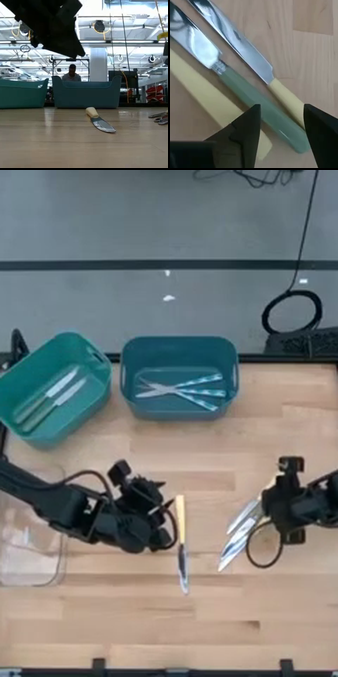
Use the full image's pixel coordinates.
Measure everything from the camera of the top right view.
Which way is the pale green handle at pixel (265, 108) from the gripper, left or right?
left

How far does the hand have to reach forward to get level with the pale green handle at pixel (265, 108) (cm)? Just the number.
1.2

